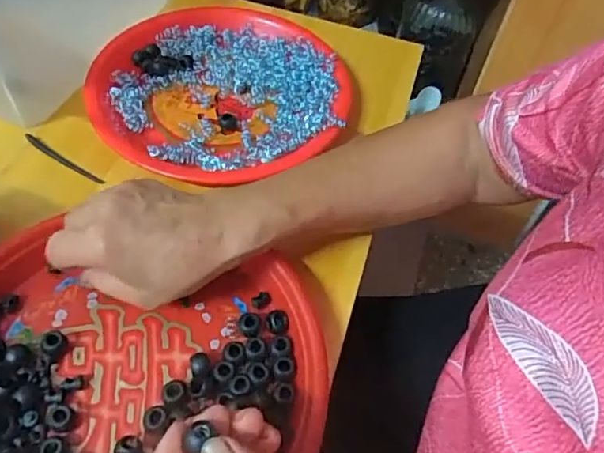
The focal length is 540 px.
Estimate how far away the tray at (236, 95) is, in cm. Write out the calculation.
Opposite edges: (83, 95), (356, 95)
Real size across the line of sight ≈ 24.7 cm
Apparent size = 356 − 83 = 273 px
Distance from the camera = focal length × real size / apparent size = 540 × 24.7 / 273 = 48.9 cm
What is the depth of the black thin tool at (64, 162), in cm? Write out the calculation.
Opposite edges: (25, 136), (101, 185)
Real size across the line of sight ≈ 7.4 cm
Apparent size = √((101 − 25)² + (185 − 136)²) = 90 px
Distance from the camera = focal length × real size / apparent size = 540 × 7.4 / 90 = 44.4 cm
